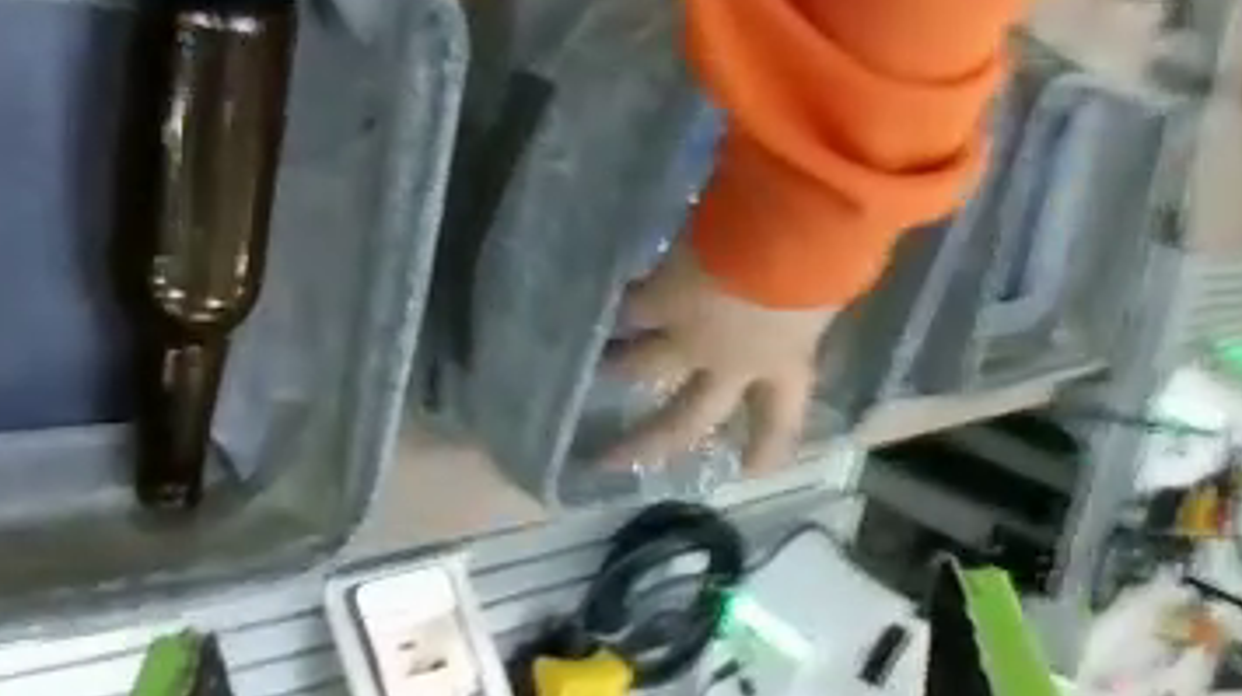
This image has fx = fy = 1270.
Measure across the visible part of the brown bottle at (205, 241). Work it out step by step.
Actual size ≈ 5.1 cm
Edge pixels: (113, 230), (263, 249)
Size in the image = √((263 − 113)² + (249 − 230)²) = 151 px
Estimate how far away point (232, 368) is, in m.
0.481
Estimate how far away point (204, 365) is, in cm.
43.5
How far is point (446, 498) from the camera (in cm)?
60.5
